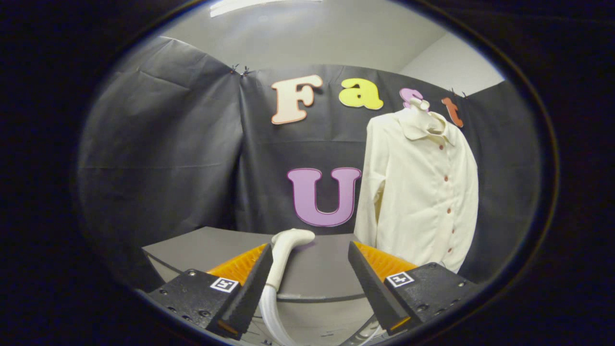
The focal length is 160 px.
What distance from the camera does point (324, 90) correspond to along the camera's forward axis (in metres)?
0.667

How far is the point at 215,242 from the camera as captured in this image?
0.330 metres

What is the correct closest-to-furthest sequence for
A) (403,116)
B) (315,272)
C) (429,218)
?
(315,272) < (429,218) < (403,116)

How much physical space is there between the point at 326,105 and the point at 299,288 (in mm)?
767

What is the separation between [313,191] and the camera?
2.189ft

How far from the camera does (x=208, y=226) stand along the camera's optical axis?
470mm

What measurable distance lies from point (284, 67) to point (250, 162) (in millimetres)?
658

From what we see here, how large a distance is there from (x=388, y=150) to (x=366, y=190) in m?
0.122

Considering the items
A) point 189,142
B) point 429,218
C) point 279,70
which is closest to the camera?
point 429,218

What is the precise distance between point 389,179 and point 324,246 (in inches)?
9.50

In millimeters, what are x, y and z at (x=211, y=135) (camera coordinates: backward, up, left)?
(-518, 201, 398)

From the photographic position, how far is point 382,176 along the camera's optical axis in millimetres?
309

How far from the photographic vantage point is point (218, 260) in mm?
241

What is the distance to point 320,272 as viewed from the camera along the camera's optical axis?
236mm

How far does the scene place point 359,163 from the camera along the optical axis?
2.151ft

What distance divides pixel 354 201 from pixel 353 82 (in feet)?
2.305

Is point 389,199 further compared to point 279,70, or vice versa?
point 279,70

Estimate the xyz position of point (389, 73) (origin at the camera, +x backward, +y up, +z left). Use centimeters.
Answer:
(-67.8, 77.7, -50.6)

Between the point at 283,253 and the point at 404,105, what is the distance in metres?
0.940

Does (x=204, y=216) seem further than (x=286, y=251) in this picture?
Yes

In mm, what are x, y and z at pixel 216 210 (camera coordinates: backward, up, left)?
(-515, -135, 360)

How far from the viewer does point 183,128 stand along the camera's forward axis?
0.406 m

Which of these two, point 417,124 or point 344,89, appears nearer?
point 417,124
